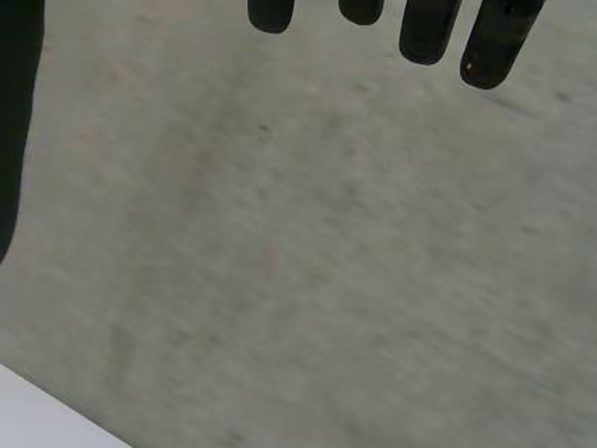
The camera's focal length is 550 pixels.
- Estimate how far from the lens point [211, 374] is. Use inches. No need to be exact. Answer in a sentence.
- The depth of point [211, 374] is 26 inches.
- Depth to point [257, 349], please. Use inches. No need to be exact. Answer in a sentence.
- Point [257, 349] has a depth from the camera of 26 inches.
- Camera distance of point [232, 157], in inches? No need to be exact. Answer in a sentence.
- In camera coordinates, point [232, 157] has a depth of 26 inches.
